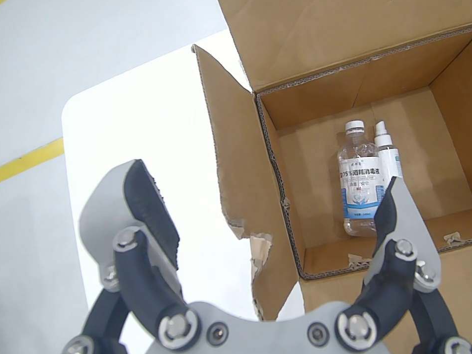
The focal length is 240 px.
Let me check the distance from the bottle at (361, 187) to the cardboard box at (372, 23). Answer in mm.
That's roughly 214 mm.
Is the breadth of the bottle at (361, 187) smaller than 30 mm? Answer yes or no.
No
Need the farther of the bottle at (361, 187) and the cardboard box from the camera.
Looks like the bottle.
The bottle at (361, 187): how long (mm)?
About 183 mm.
